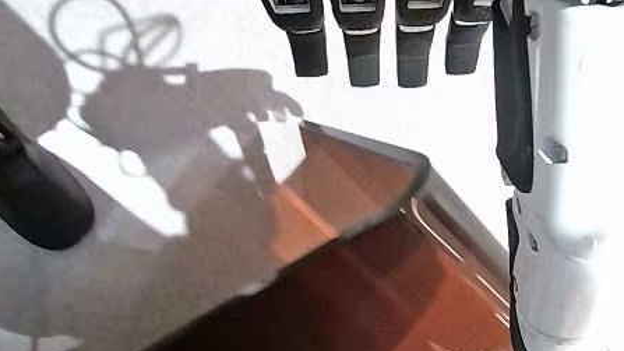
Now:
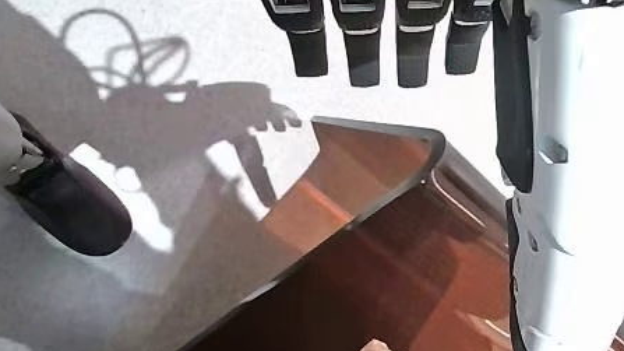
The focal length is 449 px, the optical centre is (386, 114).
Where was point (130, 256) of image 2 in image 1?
[89, 251]
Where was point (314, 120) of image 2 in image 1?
[302, 126]
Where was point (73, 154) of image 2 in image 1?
[42, 138]
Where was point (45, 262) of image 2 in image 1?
out of view
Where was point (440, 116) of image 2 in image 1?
[432, 132]
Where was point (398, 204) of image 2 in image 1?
[369, 229]
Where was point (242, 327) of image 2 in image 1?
[193, 344]
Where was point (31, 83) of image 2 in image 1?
[2, 60]
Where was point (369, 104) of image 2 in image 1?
[359, 112]
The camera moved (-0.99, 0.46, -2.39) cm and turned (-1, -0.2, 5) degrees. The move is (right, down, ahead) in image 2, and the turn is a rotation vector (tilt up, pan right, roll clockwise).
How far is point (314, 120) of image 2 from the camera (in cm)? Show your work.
Match in image 1: (302, 126)
Lens distortion: small
Corrected for the turn = (302, 126) rotated by (1, 0.2, -5) degrees = (305, 125)
Shift in x = 305 - 314 = -9 px, too small to triangulate
Depth by eye ~ 57.2 cm
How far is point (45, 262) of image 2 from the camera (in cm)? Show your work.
Match in image 1: out of view, so can't triangulate
Depth by eye ~ 44.7 cm
